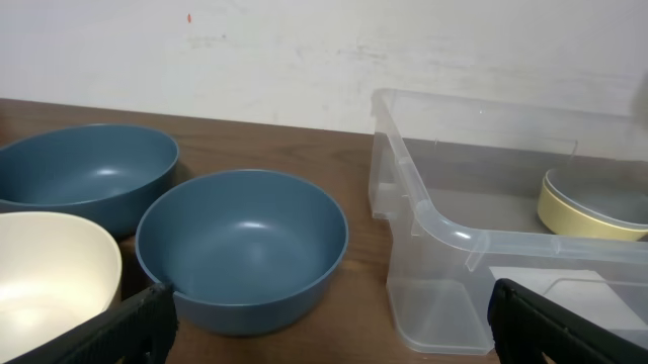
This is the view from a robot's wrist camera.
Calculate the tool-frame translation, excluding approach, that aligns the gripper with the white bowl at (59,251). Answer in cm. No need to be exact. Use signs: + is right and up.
[-21, -9]

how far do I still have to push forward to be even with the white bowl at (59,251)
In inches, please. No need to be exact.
5

